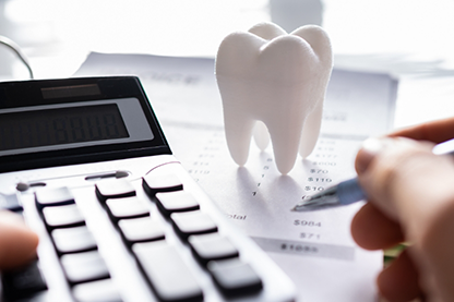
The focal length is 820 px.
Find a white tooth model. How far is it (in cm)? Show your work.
Position in the image: (274, 89)
Edges: (278, 170), (279, 27)
Apparent span = sqrt((279 - 278)**2 + (170 - 27)**2) = 143 px
Physical span ~ 5.2 cm
Distance from the camera = focal length * physical span / apparent span = 820 * 5.2 / 143 = 29.8 cm
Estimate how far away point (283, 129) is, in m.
0.30
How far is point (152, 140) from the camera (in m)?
0.31
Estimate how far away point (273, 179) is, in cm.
31.5
